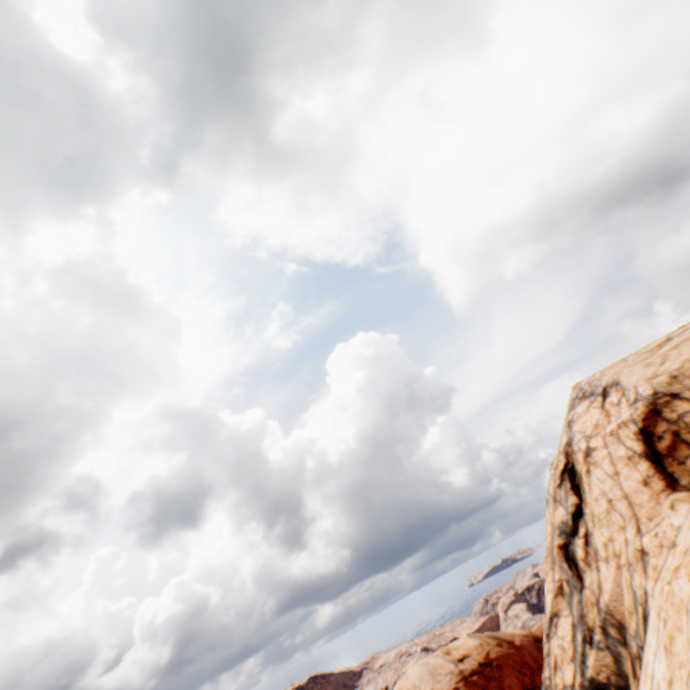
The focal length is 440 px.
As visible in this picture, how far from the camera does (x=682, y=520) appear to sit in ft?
34.2

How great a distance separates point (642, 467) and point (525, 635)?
47.9ft

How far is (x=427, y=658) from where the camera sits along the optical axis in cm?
2151

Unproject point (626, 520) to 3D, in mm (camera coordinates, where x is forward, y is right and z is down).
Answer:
(12492, 7328, 4603)

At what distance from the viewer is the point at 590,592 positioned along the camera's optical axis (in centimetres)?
1380

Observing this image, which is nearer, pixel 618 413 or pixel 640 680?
pixel 640 680

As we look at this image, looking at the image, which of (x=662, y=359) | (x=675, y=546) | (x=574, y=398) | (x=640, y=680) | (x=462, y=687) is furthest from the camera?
(x=462, y=687)

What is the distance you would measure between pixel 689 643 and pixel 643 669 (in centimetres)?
358

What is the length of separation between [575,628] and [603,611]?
6.17 feet

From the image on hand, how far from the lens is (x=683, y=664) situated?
8677mm

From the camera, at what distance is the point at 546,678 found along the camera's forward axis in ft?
49.8

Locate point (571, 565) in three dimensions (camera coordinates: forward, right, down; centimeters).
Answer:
(1473, 698, 691)

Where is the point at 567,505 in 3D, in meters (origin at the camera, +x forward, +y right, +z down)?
(15.26, 7.13, 5.20)

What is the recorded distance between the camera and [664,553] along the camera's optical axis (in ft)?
35.5

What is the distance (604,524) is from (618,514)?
2.58ft

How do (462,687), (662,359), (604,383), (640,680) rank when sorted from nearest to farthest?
(640,680)
(662,359)
(604,383)
(462,687)

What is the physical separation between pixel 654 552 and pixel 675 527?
1.02m

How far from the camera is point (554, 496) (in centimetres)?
1602

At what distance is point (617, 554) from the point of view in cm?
1273

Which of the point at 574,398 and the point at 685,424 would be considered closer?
the point at 685,424

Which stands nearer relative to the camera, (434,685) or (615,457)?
(615,457)

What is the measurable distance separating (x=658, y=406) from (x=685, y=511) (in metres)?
2.78

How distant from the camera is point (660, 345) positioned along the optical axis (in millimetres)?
14287
